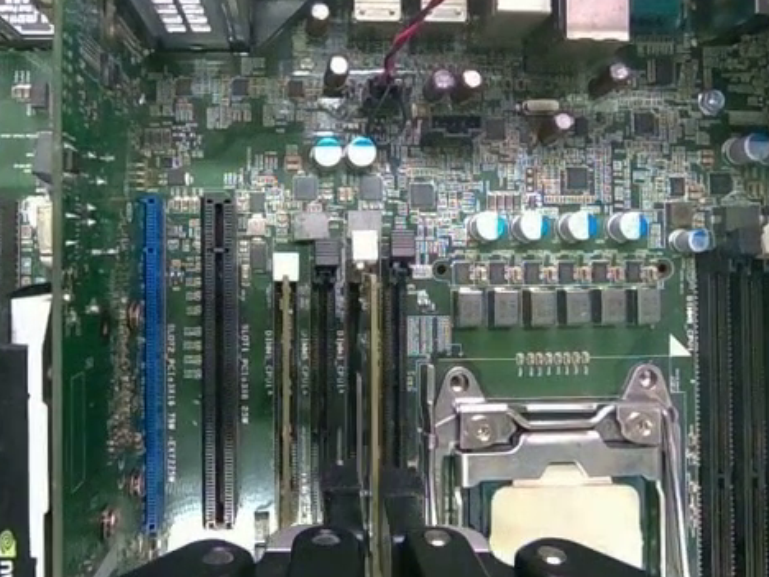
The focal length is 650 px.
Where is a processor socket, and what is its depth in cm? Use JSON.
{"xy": [564, 484], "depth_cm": 18.2}
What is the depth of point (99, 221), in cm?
13.3
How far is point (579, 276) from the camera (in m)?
0.19
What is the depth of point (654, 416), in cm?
18.5
